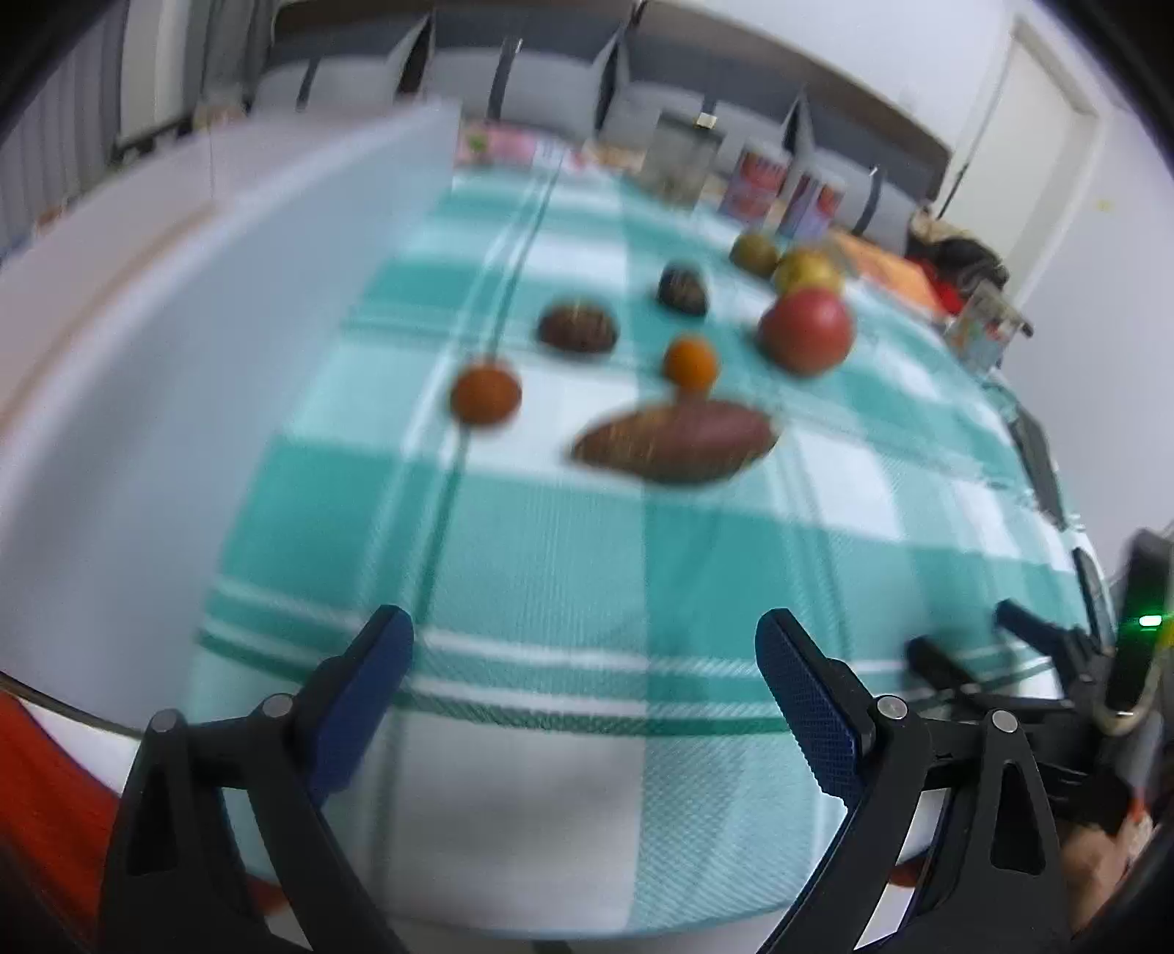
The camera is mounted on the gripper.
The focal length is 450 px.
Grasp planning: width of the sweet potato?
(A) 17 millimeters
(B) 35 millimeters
(B) 35 millimeters
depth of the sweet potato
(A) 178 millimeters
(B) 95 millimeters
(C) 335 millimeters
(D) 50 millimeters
(A) 178 millimeters
